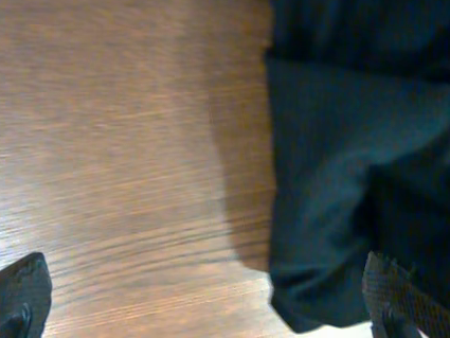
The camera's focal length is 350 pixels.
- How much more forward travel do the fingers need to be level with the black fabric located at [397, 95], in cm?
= 5.3
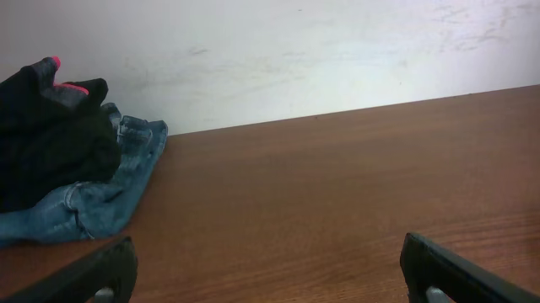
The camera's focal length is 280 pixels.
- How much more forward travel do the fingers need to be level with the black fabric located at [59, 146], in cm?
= 24.4
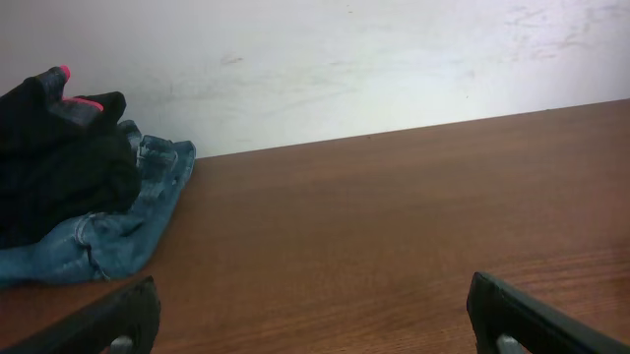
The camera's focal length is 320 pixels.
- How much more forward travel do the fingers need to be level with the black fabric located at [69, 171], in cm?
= 24.4
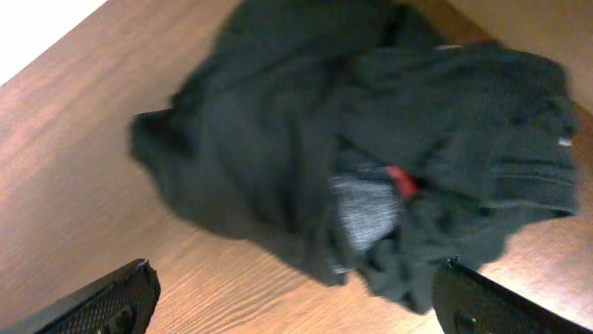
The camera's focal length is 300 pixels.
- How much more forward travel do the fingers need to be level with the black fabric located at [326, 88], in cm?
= 12.0
